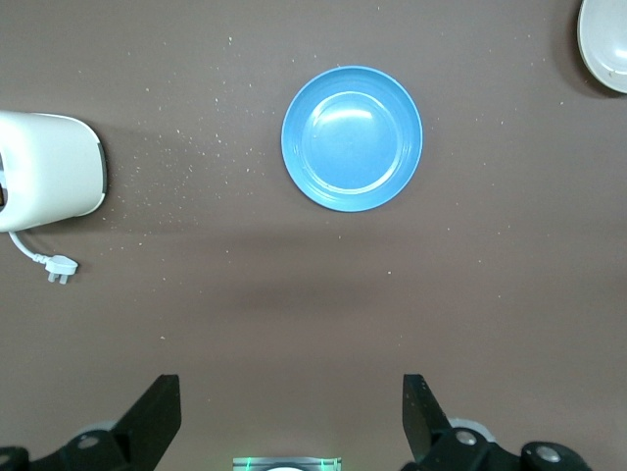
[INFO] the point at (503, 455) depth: 103 millimetres
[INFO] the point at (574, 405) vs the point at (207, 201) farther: the point at (574, 405)
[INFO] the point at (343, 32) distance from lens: 521 millimetres
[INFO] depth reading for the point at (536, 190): 590 millimetres
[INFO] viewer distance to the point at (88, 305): 593 millimetres
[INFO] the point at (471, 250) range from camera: 607 millimetres
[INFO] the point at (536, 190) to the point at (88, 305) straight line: 726 millimetres
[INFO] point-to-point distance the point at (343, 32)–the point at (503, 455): 542 millimetres
